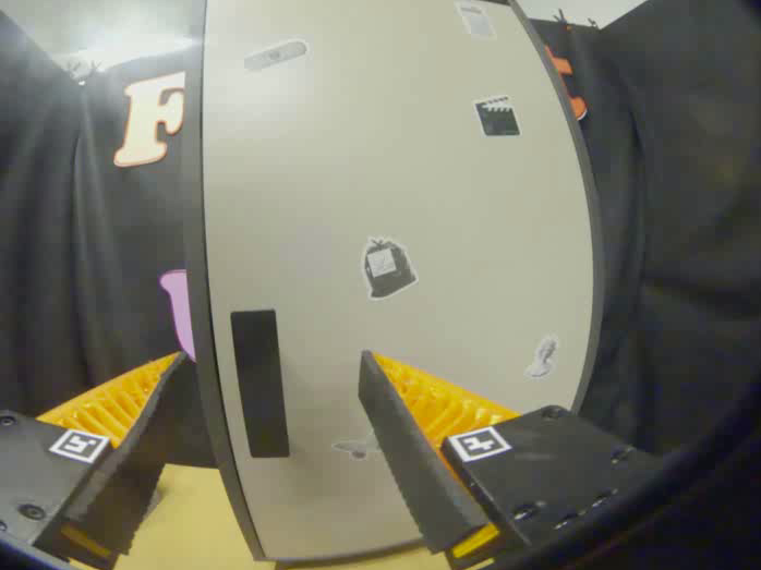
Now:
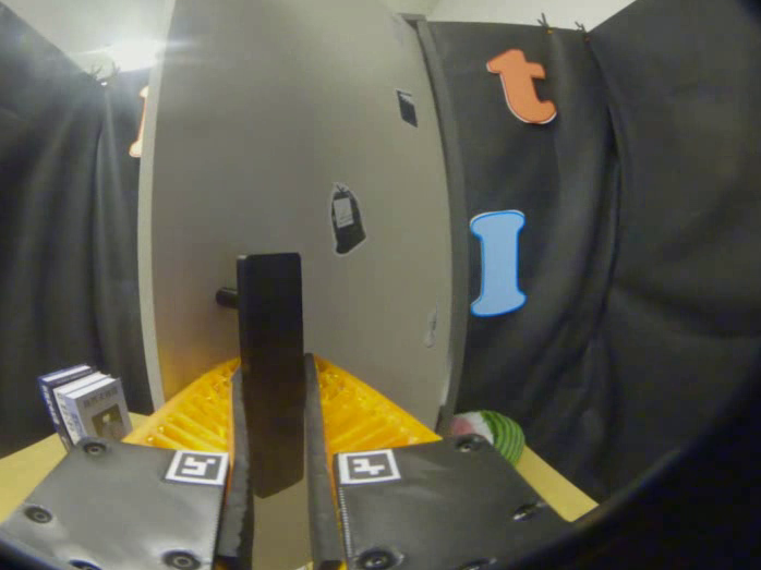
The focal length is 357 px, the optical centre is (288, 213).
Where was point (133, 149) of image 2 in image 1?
[119, 158]
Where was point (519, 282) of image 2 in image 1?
hidden
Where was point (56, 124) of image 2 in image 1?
[26, 127]
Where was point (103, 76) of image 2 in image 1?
[80, 74]
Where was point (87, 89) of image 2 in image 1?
[62, 88]
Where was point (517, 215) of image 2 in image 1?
hidden
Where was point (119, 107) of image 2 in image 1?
[99, 109]
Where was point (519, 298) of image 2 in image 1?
hidden
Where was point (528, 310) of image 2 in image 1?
hidden
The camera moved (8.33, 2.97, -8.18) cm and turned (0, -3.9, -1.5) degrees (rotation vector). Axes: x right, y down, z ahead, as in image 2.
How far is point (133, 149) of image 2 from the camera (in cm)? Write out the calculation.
In image 1: (119, 158)
Lens distortion: too large to triangulate
Estimated depth ≈ 100.9 cm
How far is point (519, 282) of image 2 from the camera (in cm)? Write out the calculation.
In image 1: hidden, so can't triangulate
Estimated depth ≈ 78.7 cm
